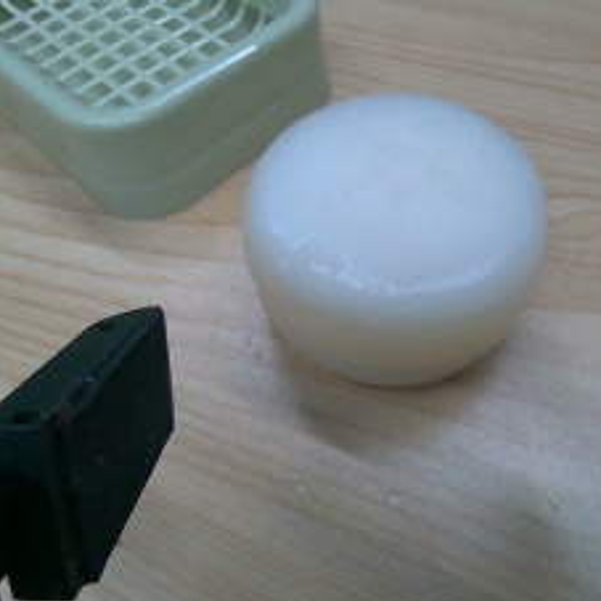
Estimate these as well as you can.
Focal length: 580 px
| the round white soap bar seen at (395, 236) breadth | 2.4 inches |
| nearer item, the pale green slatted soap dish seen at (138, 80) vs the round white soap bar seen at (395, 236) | The round white soap bar |
